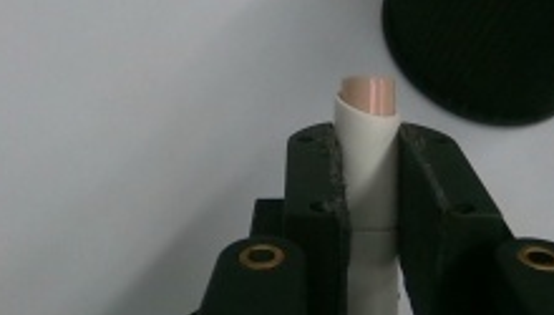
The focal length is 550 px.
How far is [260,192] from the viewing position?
7.06 inches

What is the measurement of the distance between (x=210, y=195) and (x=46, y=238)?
50mm

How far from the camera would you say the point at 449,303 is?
0.078 metres

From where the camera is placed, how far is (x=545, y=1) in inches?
5.41

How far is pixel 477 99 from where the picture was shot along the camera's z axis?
18.4 cm

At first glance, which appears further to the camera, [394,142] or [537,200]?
[537,200]

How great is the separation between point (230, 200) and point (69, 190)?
0.165 ft

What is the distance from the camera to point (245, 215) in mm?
177

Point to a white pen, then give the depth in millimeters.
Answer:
[363, 117], 100 millimeters

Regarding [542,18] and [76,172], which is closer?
[542,18]

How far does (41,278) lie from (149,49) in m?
0.083

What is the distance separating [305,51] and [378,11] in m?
0.035

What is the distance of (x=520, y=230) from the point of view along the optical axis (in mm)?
178

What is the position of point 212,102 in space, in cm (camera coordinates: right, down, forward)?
(-2.2, -1.9, 19.0)

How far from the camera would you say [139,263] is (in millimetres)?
170

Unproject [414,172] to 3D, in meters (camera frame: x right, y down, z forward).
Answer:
(0.023, 0.003, 0.092)

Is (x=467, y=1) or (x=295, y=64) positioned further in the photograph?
(x=295, y=64)

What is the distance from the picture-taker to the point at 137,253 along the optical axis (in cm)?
17.1
